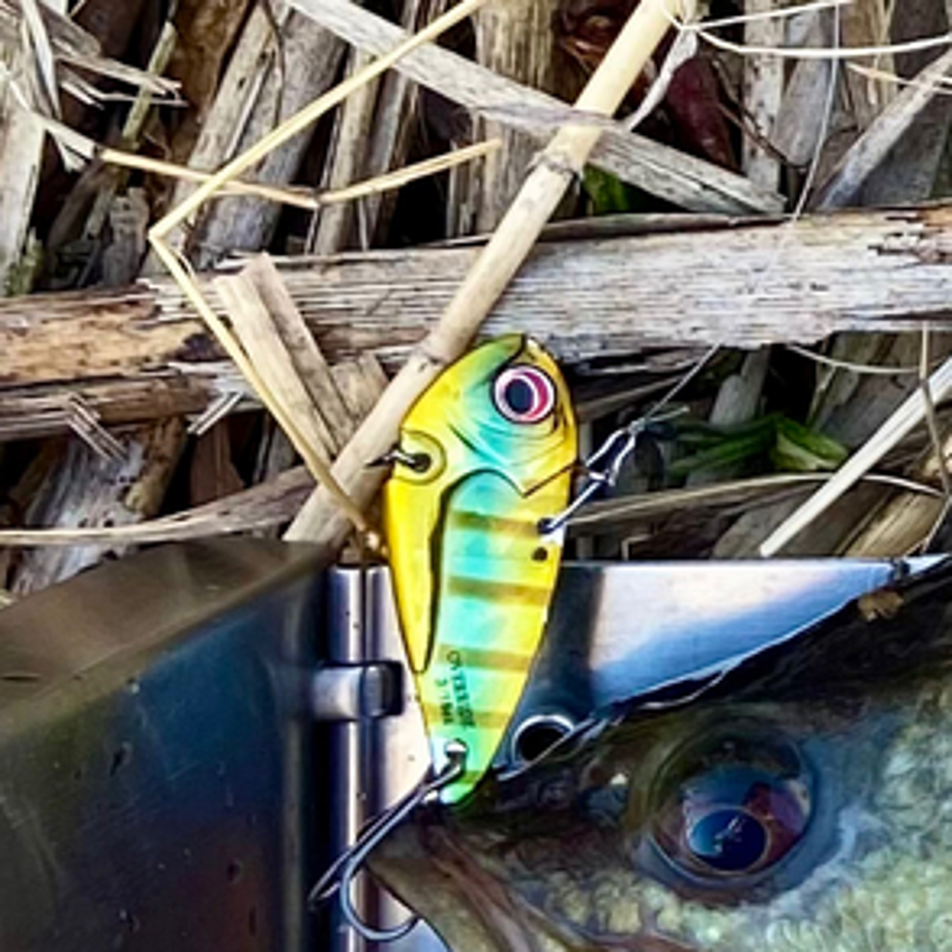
larger physical object the treble hook at pixel (x=370, y=843) or the crankbait lure at pixel (x=467, y=565): The crankbait lure.
the crankbait lure at pixel (x=467, y=565) width estimate: 0.020 metres.
the crankbait lure at pixel (x=467, y=565) range from camera: 0.362 metres.
